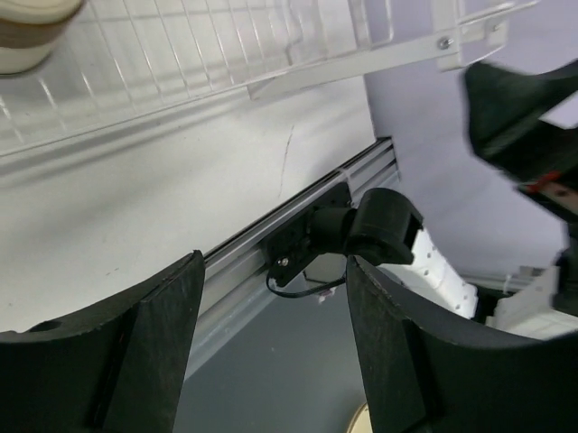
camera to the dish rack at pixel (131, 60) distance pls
About 0.307 meters

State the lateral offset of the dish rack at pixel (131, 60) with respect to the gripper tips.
Left: 0.134 meters

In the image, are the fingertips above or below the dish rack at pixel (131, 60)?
Below

